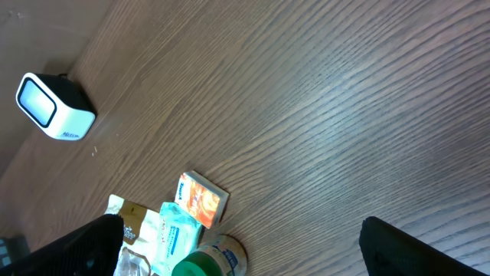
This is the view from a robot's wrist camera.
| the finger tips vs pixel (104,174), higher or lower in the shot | lower |
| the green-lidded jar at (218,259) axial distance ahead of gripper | 15 centimeters |
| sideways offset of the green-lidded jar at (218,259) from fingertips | 3 centimeters to the left |
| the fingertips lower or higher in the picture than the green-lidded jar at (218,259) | higher |
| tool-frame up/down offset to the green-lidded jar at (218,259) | 20 centimeters down |
